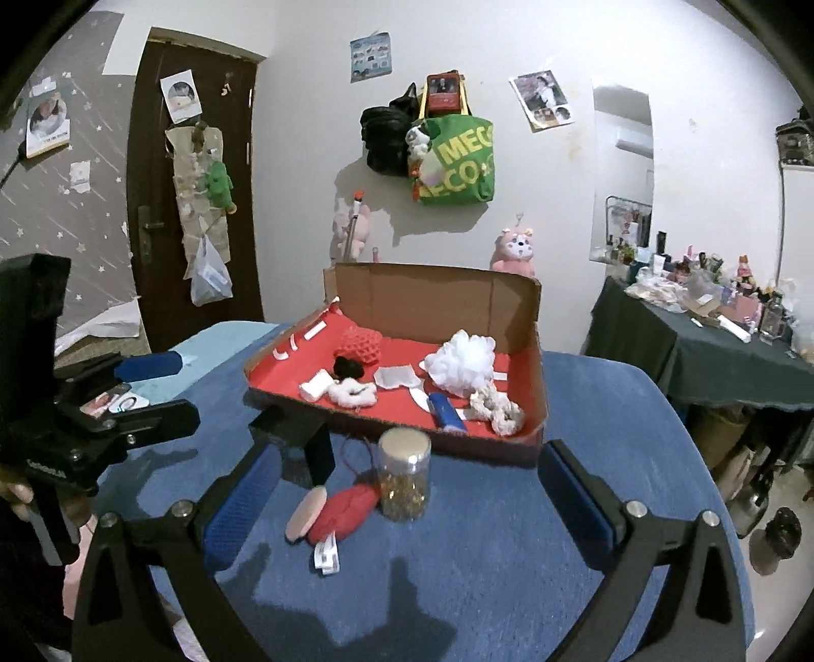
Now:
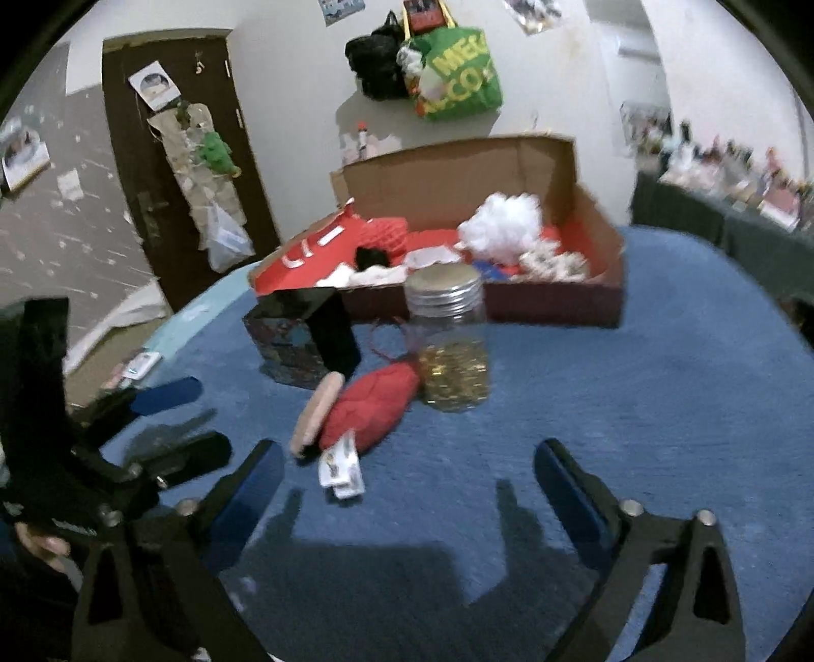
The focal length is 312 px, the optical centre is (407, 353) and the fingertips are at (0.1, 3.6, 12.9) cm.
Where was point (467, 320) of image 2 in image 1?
[417, 474]
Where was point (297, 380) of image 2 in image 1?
[286, 476]
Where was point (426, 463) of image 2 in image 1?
[378, 555]
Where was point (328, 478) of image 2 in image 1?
[319, 562]
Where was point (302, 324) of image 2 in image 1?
[300, 449]
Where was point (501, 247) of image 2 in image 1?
[456, 385]
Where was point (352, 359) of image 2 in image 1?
[329, 466]
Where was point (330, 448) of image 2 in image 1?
[321, 543]
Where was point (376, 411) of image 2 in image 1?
[349, 521]
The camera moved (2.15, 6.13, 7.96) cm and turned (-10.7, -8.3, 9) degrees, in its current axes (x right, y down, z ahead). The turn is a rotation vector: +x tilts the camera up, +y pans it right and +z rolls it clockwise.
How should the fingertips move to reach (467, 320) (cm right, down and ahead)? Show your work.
Match in image 1: (417, 474)
Lens distortion: too large to triangulate
Estimated depth ≈ 15.3 cm
Right of the camera = (x - centre x) · depth / focal length = (467 - 407) · 15.3 / 312 = 2.9 cm
Down from the camera = (y - centre y) · depth / focal length = (320 - 353) · 15.3 / 312 = -1.6 cm
From the fingertips = (right, down, depth) - fingertips = (2.9, -1.6, 15.3) - (0.1, 3.6, 12.9) = (2.8, -5.2, 2.4) cm
Between the fingers? no
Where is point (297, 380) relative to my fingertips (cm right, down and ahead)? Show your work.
Match in image 1: (286, 476)
Lens distortion: too large to triangulate
Estimated depth ≈ 22.7 cm
Right of the camera ≈ -8.4 cm
Down from the camera ≈ 2.0 cm
From the fingertips = (right, down, depth) - fingertips = (-8.4, 2.0, 22.7) - (0.1, 3.6, 12.9) = (-8.5, -1.6, 9.8) cm
Between the fingers? no
